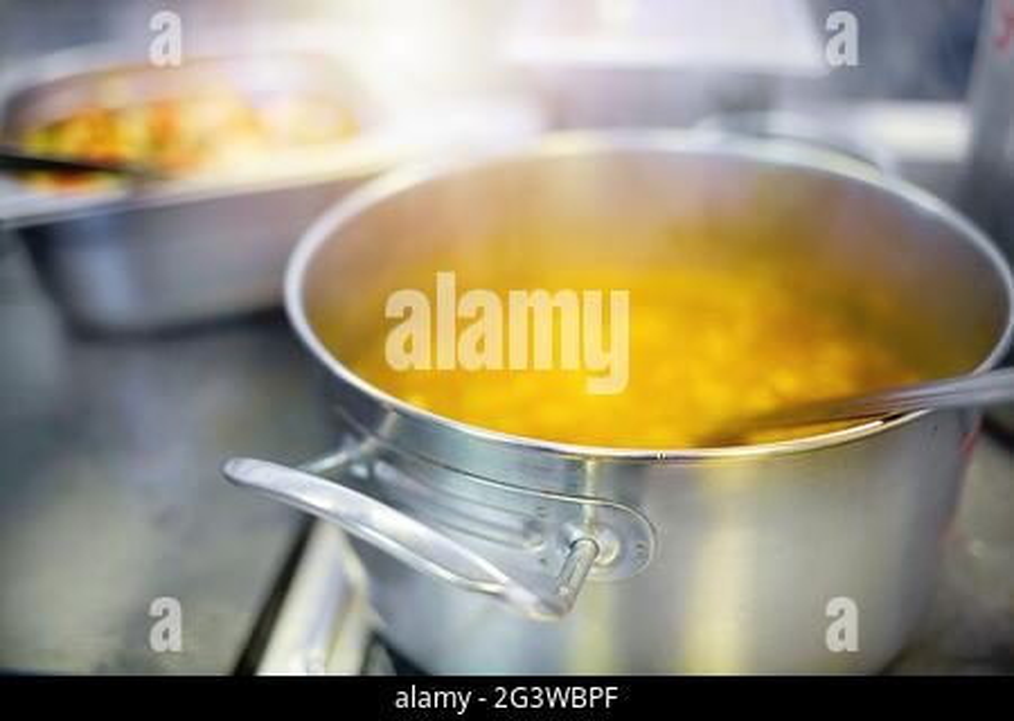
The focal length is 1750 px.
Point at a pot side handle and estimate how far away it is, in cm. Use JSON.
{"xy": [413, 537], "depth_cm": 65.1}
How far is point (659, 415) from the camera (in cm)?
81.5
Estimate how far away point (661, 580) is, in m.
0.691
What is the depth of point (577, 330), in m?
0.881
